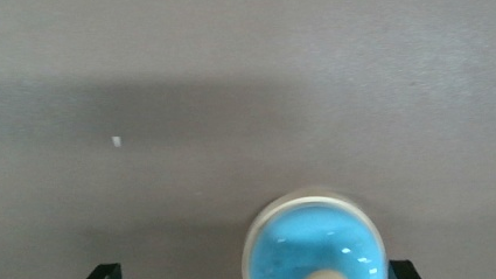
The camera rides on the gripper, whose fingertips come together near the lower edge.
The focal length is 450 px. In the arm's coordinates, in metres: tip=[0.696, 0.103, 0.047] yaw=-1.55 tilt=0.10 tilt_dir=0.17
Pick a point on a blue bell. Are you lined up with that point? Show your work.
Blue bell: at (314, 267)
Spot straight below the gripper: (259, 247)
Offset right in the picture ~ 0.022 m
Offset up in the picture ~ -0.005 m
Picture right, in the arm's axes = (cos(yaw), sin(yaw)) = (cos(-1.55), sin(-1.55)) = (0.021, -1.000)
Picture up, in the arm's axes = (-sin(yaw), cos(yaw)) = (1.000, 0.021)
Move = offset right * picture right + offset up * picture up = 0.022 * (0.021, -1.000) + (-0.005) * (1.000, 0.021) = (-0.005, -0.022) m
New position = tip + move = (0.696, 0.103) + (-0.005, -0.022) = (0.691, 0.081) m
Distance to move = sqrt((-0.005)**2 + (-0.022)**2) = 0.023 m
Lined up (within 0.02 m)? 0.023 >= 0.02, so no
